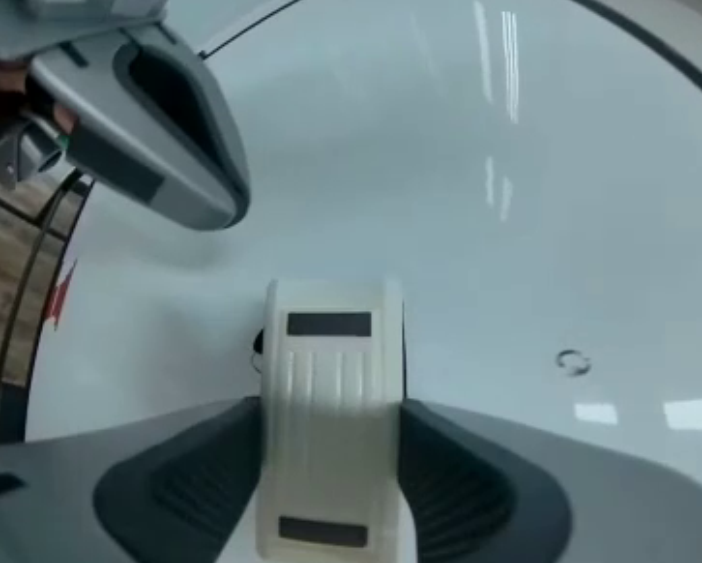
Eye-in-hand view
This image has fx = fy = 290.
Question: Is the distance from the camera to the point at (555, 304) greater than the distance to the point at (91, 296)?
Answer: no

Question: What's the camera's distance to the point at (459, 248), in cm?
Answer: about 16.3 centimetres

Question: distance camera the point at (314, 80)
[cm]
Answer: about 30.1 centimetres

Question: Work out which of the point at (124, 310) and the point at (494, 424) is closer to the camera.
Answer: the point at (494, 424)

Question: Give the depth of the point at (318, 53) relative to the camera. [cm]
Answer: about 33.1 centimetres

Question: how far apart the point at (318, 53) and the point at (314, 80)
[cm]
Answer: about 7.9 centimetres

